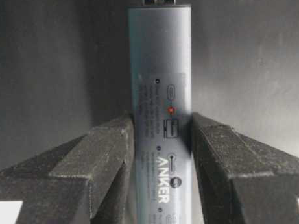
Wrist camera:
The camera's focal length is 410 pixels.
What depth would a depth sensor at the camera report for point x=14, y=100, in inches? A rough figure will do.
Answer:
7in.
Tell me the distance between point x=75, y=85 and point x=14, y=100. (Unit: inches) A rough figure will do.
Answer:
1in.
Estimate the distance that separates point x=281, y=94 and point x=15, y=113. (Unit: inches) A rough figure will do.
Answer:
5in.
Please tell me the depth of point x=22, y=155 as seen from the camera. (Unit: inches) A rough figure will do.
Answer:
7in.
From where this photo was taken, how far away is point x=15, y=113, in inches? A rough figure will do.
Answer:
7in.
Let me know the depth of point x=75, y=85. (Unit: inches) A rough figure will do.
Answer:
7in.
